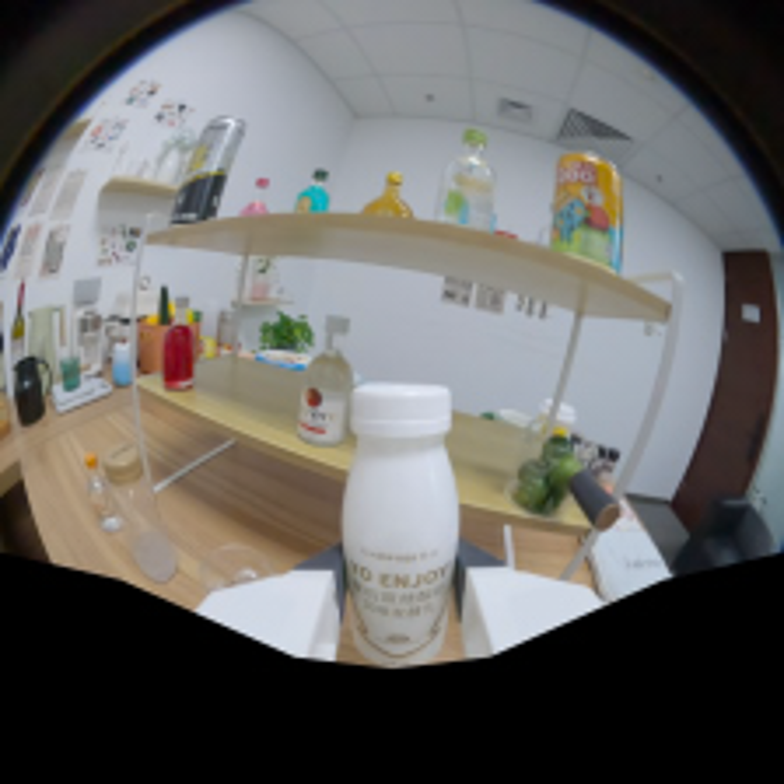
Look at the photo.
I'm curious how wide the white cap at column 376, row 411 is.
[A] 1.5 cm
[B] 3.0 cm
[A] 1.5 cm
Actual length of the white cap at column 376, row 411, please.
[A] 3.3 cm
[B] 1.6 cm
[A] 3.3 cm
